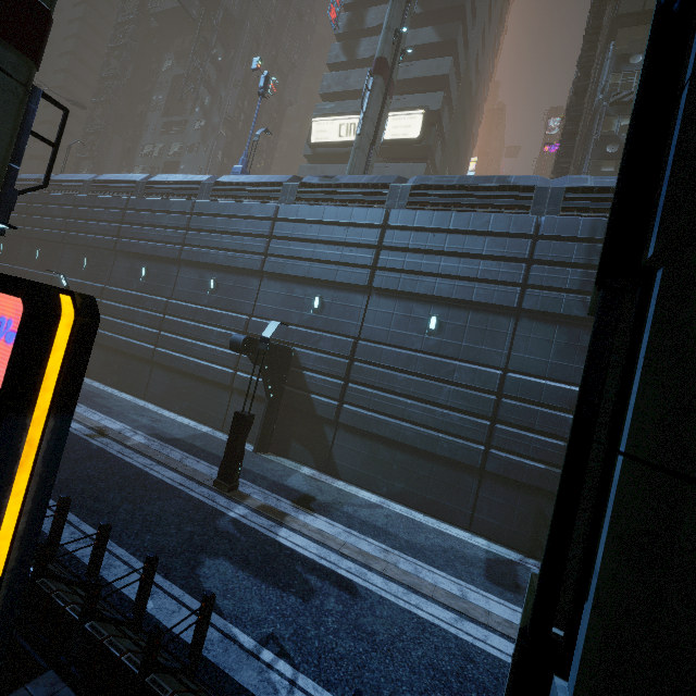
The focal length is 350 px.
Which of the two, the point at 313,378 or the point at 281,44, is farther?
the point at 281,44

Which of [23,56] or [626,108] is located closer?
[23,56]

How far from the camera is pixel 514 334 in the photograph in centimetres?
1308

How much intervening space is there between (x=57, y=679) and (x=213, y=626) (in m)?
2.08

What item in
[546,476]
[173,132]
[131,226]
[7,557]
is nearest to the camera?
[7,557]

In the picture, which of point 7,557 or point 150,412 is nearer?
point 7,557

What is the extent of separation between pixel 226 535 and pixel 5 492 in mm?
7200

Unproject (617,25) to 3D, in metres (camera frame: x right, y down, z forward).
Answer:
(17.80, -21.33, 23.02)

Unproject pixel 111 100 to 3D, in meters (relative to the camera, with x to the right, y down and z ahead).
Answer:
(-31.22, -32.66, 45.94)

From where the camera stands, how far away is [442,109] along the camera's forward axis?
28.1 metres

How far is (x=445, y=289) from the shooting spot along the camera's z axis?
1388 cm

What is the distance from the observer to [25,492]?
2.58 metres

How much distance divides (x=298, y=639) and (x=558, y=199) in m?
15.5

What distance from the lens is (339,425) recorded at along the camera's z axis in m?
15.1

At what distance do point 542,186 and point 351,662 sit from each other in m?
15.7

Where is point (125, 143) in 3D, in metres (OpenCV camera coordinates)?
(-30.56, -28.16, 47.81)

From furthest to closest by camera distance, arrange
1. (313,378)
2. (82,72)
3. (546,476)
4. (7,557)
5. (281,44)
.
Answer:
(82,72) > (281,44) > (313,378) > (546,476) > (7,557)

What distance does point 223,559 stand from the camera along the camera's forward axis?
25.2ft

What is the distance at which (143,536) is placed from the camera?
25.5 ft

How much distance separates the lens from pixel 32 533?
8.67ft

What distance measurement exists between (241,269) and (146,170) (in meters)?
39.0

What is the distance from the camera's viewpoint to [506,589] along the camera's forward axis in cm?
931

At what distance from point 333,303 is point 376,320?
2.29m
